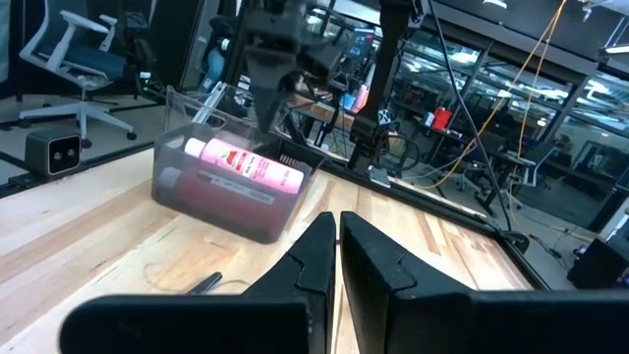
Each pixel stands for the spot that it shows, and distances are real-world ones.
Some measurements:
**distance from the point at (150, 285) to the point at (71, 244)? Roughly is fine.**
~9 cm

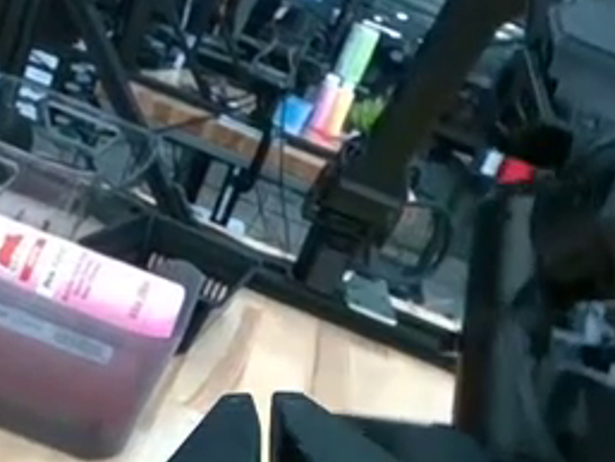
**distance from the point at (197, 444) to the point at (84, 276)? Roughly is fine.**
~34 cm

